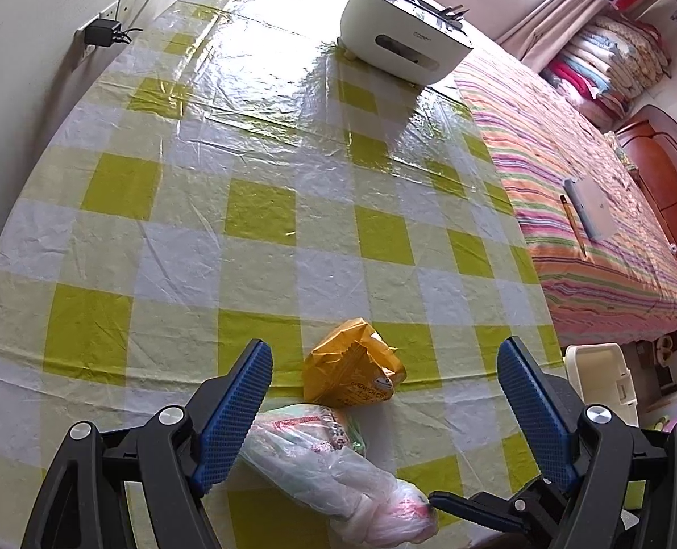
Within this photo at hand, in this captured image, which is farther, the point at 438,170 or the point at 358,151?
the point at 438,170

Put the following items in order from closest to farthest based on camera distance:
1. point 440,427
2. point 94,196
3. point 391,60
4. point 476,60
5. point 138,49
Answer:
point 94,196
point 440,427
point 138,49
point 391,60
point 476,60

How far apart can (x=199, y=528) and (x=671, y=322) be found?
1.930 metres

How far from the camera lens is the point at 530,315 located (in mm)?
365

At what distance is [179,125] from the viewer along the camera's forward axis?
0.270m

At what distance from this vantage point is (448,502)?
0.144 m

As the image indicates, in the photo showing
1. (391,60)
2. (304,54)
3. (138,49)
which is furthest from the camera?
(391,60)

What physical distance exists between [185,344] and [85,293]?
0.074 meters

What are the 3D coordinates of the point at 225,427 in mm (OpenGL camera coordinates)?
(-31, -41, -85)

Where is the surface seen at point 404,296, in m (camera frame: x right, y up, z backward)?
(0.056, -0.019, -0.294)

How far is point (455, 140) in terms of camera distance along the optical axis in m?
0.490

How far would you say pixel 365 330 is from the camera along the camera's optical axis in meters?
0.236

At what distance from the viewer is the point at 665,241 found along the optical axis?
4.597ft

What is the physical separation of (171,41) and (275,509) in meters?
0.464

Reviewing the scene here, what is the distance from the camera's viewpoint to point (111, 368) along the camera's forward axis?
0.169 m

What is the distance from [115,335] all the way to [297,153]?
228 millimetres

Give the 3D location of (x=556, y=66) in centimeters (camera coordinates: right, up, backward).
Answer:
(174.8, 172.7, -209.8)

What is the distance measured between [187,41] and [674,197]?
105.01 inches

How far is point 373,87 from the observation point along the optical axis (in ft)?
1.493

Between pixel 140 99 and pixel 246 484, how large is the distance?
0.323m

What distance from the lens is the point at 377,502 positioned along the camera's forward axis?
148mm

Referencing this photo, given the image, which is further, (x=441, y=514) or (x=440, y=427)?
(x=440, y=427)
